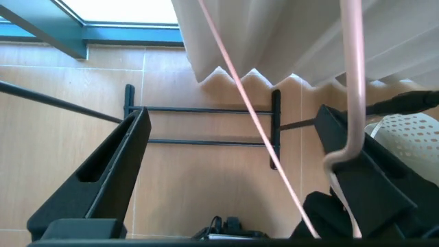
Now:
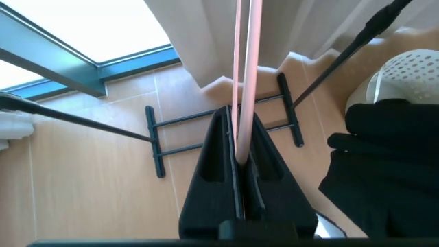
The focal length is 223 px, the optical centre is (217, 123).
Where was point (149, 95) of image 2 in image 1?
[135, 72]
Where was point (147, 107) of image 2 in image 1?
[128, 85]
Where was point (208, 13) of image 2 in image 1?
[220, 12]
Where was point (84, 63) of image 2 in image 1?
[66, 16]
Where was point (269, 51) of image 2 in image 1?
[272, 66]
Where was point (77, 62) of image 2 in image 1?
[58, 12]
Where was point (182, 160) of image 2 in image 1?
[152, 152]
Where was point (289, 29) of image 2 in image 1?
[301, 54]
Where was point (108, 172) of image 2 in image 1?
[68, 143]
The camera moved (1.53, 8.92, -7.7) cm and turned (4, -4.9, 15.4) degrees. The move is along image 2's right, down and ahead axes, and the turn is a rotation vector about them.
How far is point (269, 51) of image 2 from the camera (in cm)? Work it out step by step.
Match in image 1: (272, 66)
Lens distortion: small
Corrected for the turn = (272, 66) rotated by (-4, 4.9, -15.4) degrees = (276, 66)
Parallax in y = 66 - 51 = 15 px
Pixels from centre = 66 - 123 = -57 px
Depth = (focal length × move down - pixels from centre × move ahead) / parallax = (223 × 8.92 - (-57) × (-7.7)) / 15 = (1989.16 - 438.9) / 15 = 1550.26 / 15 = 103.4 cm
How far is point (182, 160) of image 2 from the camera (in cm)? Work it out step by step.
Match in image 1: (152, 152)
Lens distortion: small
Corrected for the turn = (152, 152) rotated by (-4, 4.9, -15.4) degrees = (183, 181)
Parallax in y = 181 - 160 = 21 px
Pixels from centre = 181 - 123 = 58 px
Depth = (focal length × move down - pixels from centre × move ahead) / parallax = (223 × 8.92 - 58 × (-7.7)) / 21 = (1989.16 - (-446.6)) / 21 = 2435.76 / 21 = 116.0 cm
